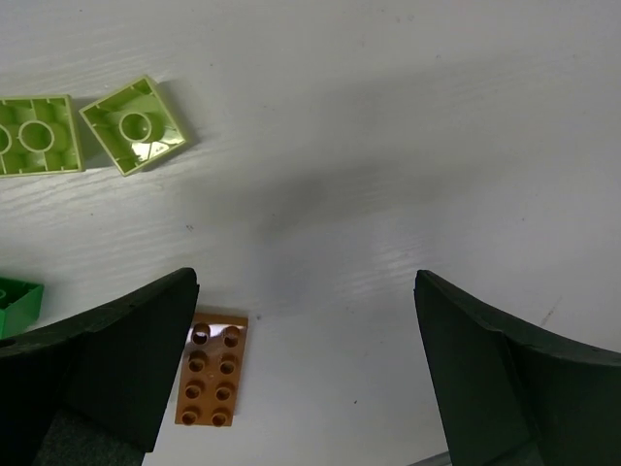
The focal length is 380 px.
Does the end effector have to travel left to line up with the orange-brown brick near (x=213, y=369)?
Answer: yes
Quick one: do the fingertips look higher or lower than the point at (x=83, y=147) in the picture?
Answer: lower
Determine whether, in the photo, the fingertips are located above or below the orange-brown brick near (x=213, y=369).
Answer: above
